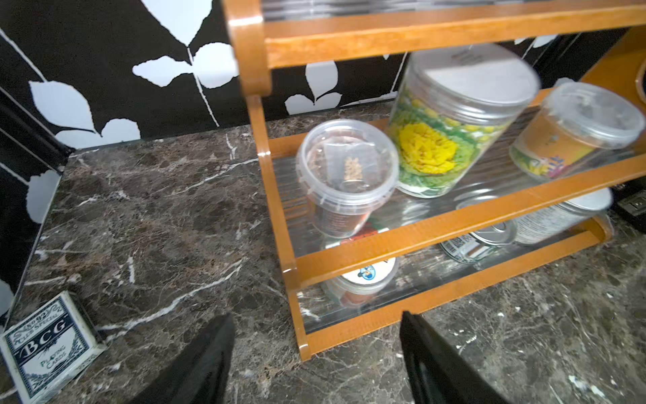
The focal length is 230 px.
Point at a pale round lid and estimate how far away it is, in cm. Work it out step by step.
Location: (483, 72)
Opposite edges: (413, 59), (539, 82)
Apparent size = sqrt((539 - 413)^2 + (82 - 59)^2) = 128 px
True size ≈ 8.1 cm
Depth = focal length * true size / apparent size = 230 * 8.1 / 128 = 14.6 cm
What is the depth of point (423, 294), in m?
0.298
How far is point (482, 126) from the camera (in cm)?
14.8
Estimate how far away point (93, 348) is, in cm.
25.2
